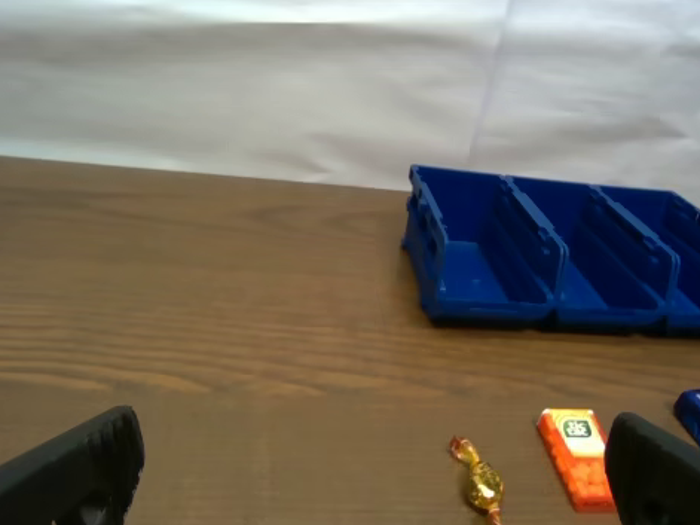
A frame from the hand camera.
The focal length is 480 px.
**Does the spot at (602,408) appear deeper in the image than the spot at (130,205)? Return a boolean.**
False

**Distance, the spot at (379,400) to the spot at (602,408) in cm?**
16 centimeters

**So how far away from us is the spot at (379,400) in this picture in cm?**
32 centimeters

